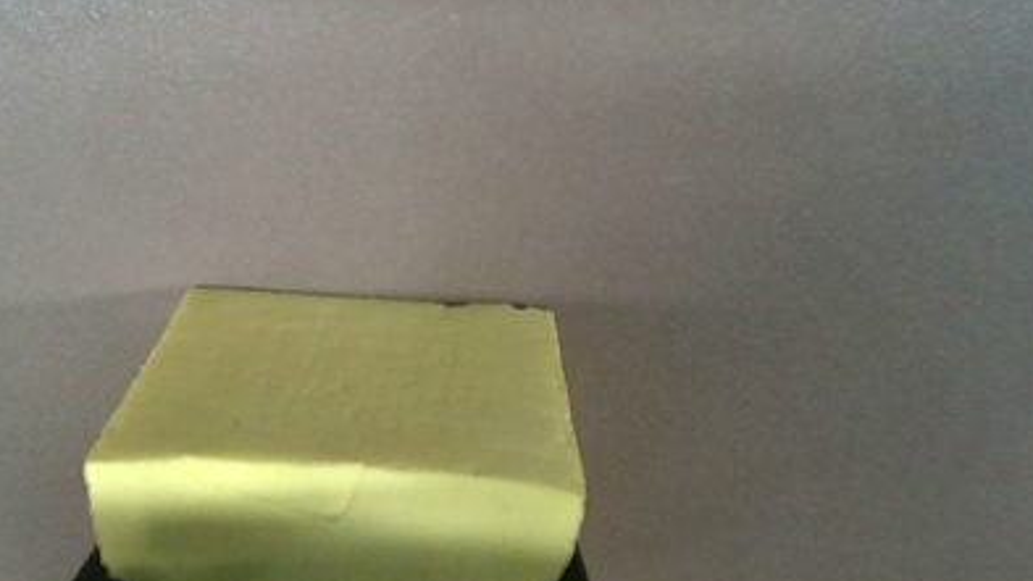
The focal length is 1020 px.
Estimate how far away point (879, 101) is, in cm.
17.0
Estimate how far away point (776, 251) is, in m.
0.178
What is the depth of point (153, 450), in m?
0.127
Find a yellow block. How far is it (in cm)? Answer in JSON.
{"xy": [335, 482], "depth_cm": 12.5}
